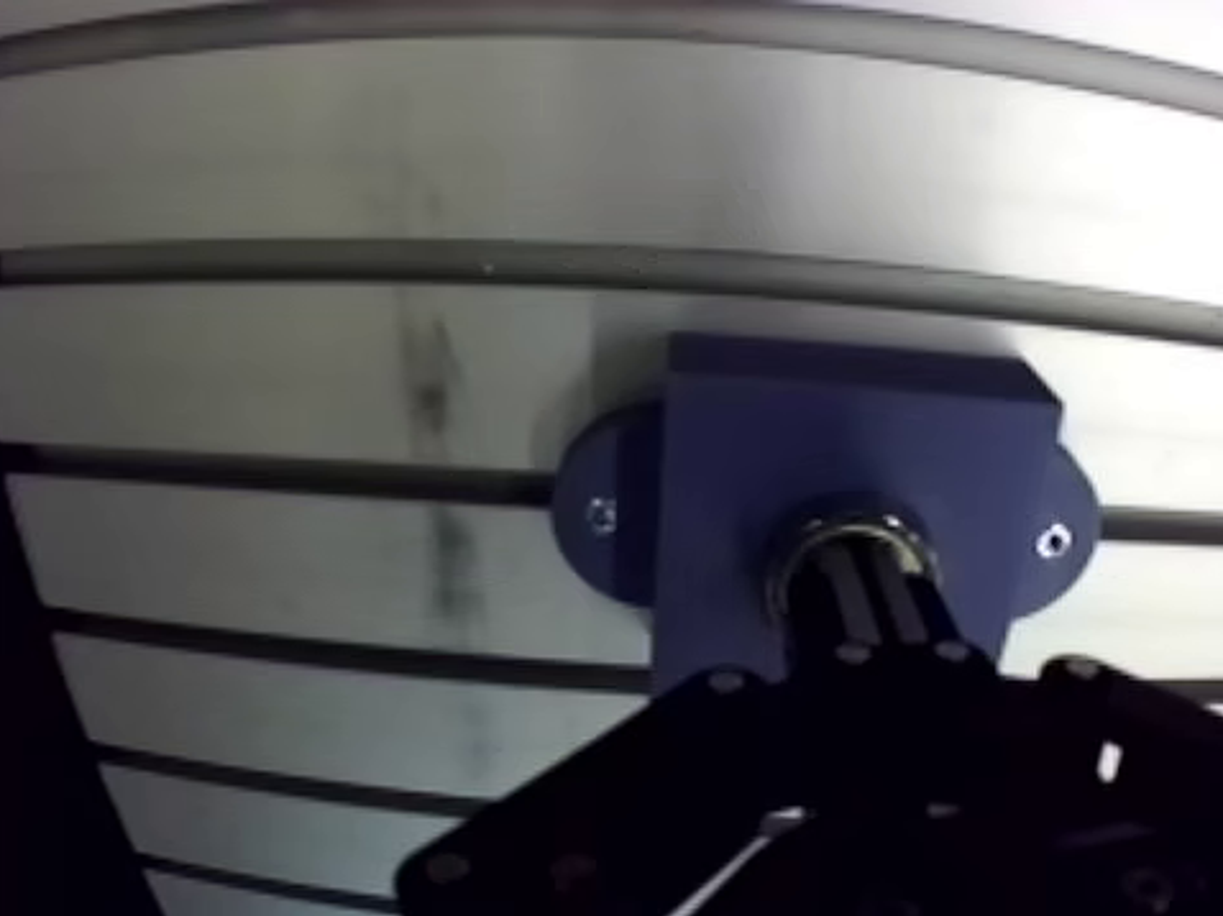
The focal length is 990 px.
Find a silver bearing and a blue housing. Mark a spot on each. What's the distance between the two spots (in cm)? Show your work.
Silver bearing: pixel (850, 523), depth ≈ 18.0 cm
Blue housing: pixel (845, 420), depth ≈ 17.8 cm
Difference across the image ≈ 1.9 cm
Depth difference = 18.0 - 17.8 = 0.2 cm
Distance = √(difference across the image² + depth difference²) = √(1.9² + 0.2²) = 1.9 cm
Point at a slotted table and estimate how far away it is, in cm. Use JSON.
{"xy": [321, 182], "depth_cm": 18.1}
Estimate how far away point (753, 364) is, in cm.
18.1
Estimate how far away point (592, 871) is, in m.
0.100
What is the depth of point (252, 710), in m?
0.244
